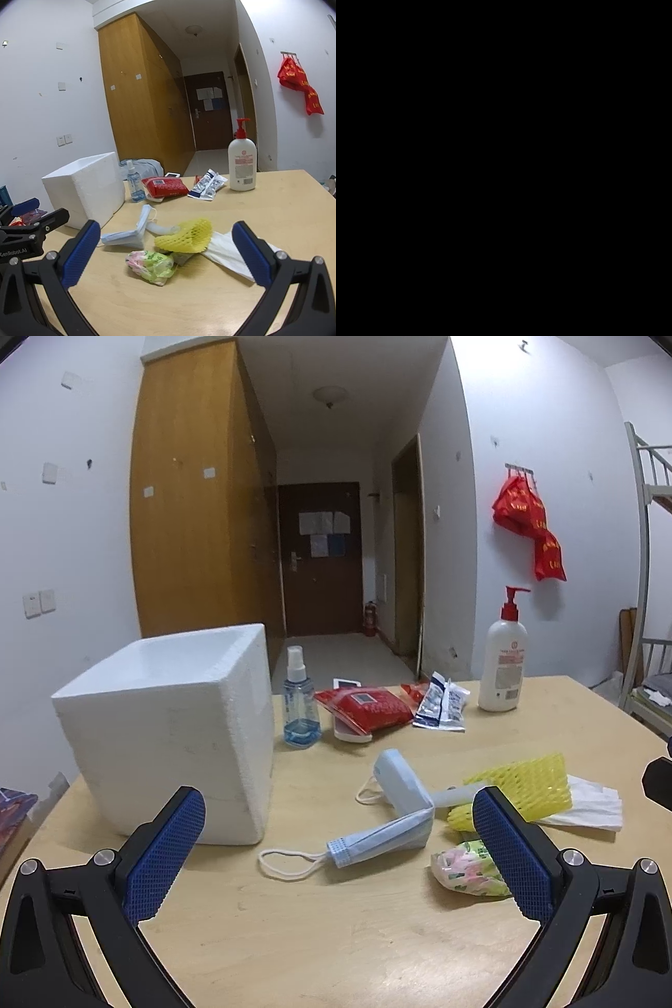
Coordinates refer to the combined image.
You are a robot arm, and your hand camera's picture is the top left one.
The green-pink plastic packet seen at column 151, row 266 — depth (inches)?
8.3 inches.
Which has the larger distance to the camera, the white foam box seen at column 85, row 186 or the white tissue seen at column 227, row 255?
The white foam box.
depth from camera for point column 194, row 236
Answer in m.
0.198 meters.
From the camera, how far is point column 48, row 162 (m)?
1.021 meters.
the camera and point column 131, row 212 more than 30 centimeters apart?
Yes.
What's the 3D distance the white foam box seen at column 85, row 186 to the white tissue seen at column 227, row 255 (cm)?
32.1 centimeters.
